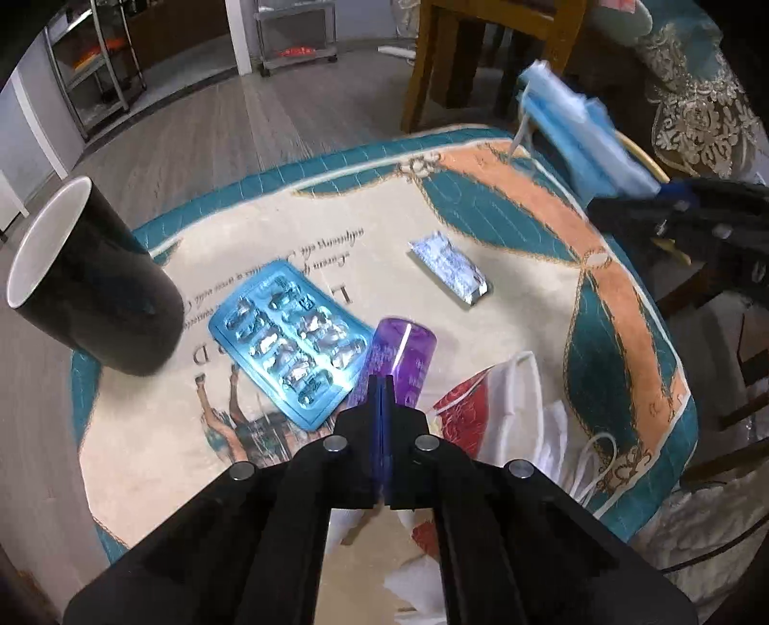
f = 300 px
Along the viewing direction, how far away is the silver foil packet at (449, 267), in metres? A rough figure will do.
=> 0.19 m.
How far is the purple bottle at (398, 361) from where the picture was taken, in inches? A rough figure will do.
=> 6 in.
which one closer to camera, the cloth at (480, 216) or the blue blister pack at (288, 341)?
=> The blue blister pack.
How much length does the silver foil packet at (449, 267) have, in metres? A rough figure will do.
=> 0.06 m.
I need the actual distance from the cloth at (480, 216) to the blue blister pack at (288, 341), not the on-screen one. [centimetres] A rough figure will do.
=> 17 cm.
